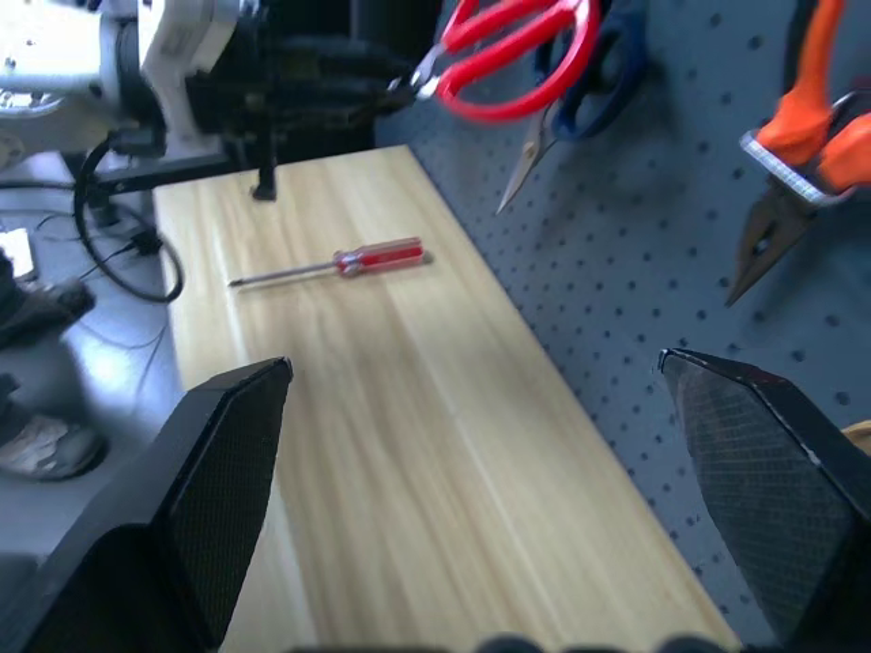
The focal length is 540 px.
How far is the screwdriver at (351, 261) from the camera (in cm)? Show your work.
Physical span ≈ 18.0 cm
Edge pixels: (229, 284), (424, 249)
Apparent span = √((424 - 229)² + (284 - 249)²) = 198 px
Depth = focal length × physical span / apparent span = 540 × 18.0 / 198 = 49.1 cm
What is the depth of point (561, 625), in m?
0.330
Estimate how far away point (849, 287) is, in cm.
21.4
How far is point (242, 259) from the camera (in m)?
0.500
